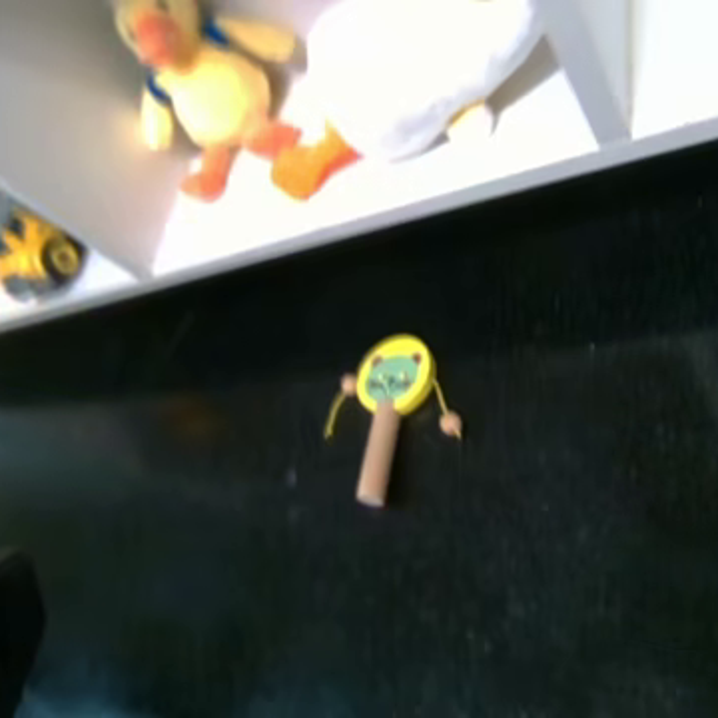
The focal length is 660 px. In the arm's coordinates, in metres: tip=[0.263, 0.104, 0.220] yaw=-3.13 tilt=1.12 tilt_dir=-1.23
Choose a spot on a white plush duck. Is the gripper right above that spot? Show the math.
White plush duck: pixel (407, 70)
Where the gripper would land: (663, 680)
Offset right in the picture ≈ -0.030 m
Offset up in the picture ≈ 0.232 m
Picture right, in the arm's axes = (cos(yaw), sin(yaw)) = (cos(-3.13), sin(-3.13)) = (-1.000, -0.012)
Picture up, in the arm's axes = (-sin(yaw), cos(yaw)) = (0.012, -1.000)
Move = offset right · picture right + offset up · picture up = -0.030 · (-1.000, -0.012) + 0.232 · (0.012, -1.000) = (0.033, -0.232) m
Goal = tip + move = (0.263, 0.104) + (0.033, -0.232) = (0.296, -0.128) m
Distance to move = √(0.033² + (-0.232)²) = 0.234 m
Lined up (within 0.02 m)? 0.234 ≥ 0.02, so no
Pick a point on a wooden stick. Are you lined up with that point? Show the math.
Wooden stick: pixel (387, 417)
Where the gripper would land: (663, 680)
Offset right in the picture ≈ -0.117 m
Offset up in the picture ≈ 0.138 m
Picture right, in the arm's axes = (cos(yaw), sin(yaw)) = (cos(-3.13), sin(-3.13)) = (-1.000, -0.012)
Picture up, in the arm's axes = (-sin(yaw), cos(yaw)) = (0.012, -1.000)
Move = offset right · picture right + offset up · picture up = -0.117 · (-1.000, -0.012) + 0.138 · (0.012, -1.000) = (0.119, -0.137) m
Goal = tip + move = (0.263, 0.104) + (0.119, -0.137) = (0.382, -0.033) m
Distance to move = √(0.119² + (-0.137)²) = 0.181 m
Lined up (within 0.02 m)? 0.181 ≥ 0.02, so no
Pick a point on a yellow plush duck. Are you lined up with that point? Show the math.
Yellow plush duck: pixel (208, 90)
Where the gripper would land: (663, 680)
Offset right in the picture ≈ -0.175 m
Offset up in the picture ≈ 0.331 m
Picture right, in the arm's axes = (cos(yaw), sin(yaw)) = (cos(-3.13), sin(-3.13)) = (-1.000, -0.012)
Picture up, in the arm's axes = (-sin(yaw), cos(yaw)) = (0.012, -1.000)
Move = offset right · picture right + offset up · picture up = -0.175 · (-1.000, -0.012) + 0.331 · (0.012, -1.000) = (0.179, -0.329) m
Goal = tip + move = (0.263, 0.104) + (0.179, -0.329) = (0.442, -0.225) m
Distance to move = √(0.179² + (-0.329)²) = 0.375 m
Lined up (within 0.02 m)? 0.375 ≥ 0.02, so no
